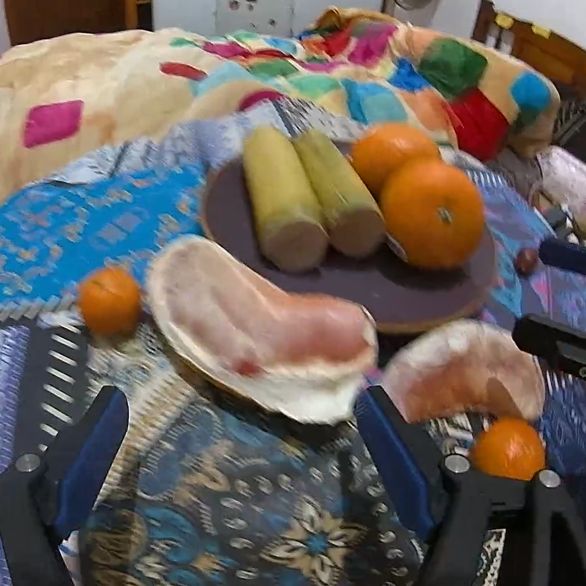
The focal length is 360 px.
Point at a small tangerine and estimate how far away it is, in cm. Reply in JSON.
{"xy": [109, 301], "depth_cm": 15.6}
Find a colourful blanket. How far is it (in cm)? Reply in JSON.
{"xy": [184, 76], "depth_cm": 47.7}
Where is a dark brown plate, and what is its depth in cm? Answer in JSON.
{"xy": [426, 295], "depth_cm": 17.5}
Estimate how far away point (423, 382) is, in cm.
13.7
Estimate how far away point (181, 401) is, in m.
0.148
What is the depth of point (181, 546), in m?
0.107
